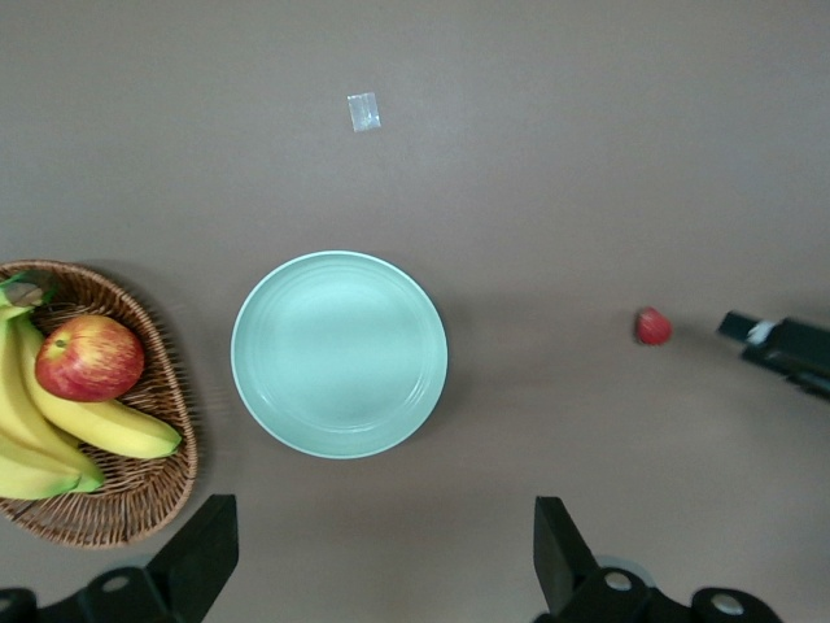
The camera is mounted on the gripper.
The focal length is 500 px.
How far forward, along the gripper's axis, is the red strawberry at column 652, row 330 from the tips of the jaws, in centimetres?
Approximately 31.1 centimetres.
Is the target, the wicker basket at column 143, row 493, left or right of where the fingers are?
Left.
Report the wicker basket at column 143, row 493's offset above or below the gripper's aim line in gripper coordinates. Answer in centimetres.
14.1 centimetres down.
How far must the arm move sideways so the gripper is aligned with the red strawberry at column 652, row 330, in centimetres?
23.0 centimetres to the right.
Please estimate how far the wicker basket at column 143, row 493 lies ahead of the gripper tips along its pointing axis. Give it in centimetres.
Approximately 31.7 centimetres.
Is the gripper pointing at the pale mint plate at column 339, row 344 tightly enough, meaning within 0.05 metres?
No.
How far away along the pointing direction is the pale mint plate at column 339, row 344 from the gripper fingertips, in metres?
Approximately 0.317 metres.
